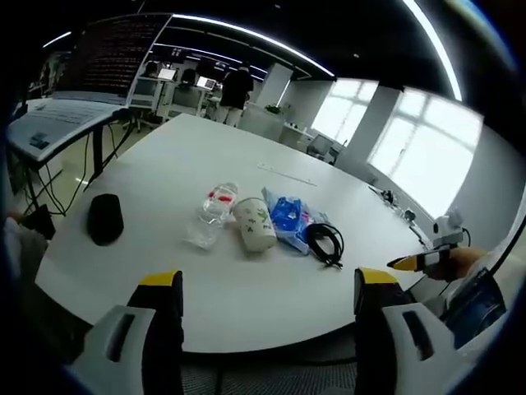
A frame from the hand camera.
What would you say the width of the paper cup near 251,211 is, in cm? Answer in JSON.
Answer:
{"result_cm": 5.3}
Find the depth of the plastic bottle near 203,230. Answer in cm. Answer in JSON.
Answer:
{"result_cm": 26.2}
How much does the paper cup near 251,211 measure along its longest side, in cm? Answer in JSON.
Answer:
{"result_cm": 9.6}
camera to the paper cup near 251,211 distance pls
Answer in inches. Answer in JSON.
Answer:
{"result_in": 11.7}
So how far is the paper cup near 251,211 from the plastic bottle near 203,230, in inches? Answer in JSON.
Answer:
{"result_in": 3.4}
